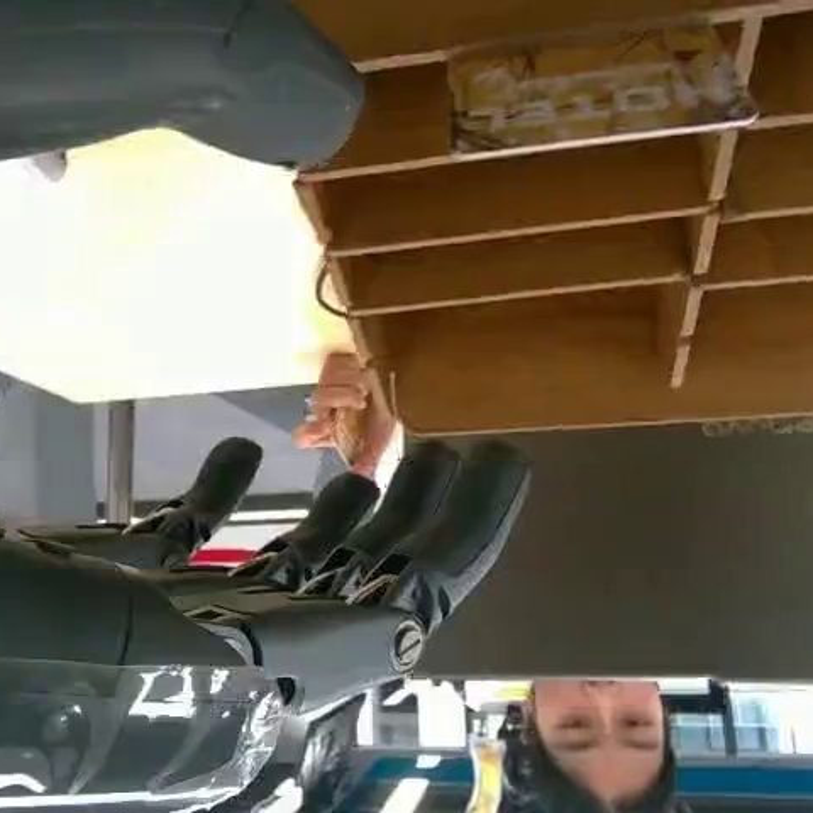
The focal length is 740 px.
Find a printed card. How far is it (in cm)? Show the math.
Pixel: (600, 88)
Edges: (453, 106), (736, 74)
Size in pixels = √((736 - 453)² + (106 - 74)²) = 285 px
Actual size ≈ 5.4 cm
Depth = focal length · actual size / size in pixels = 740 · 5.4 / 285 = 14.0 cm
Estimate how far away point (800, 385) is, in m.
0.247
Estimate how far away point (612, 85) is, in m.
0.143
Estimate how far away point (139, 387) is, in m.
0.727
